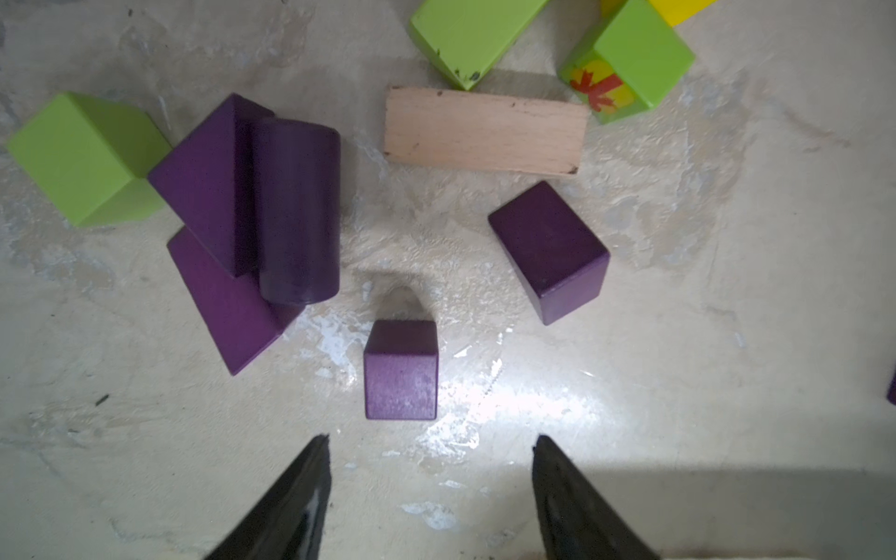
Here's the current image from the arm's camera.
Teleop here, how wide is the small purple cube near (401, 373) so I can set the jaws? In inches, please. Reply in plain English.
The small purple cube near (401, 373) is approximately 1 inch in width.
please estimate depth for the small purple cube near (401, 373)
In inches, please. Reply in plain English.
The estimated depth of the small purple cube near (401, 373) from the camera is 5 inches.
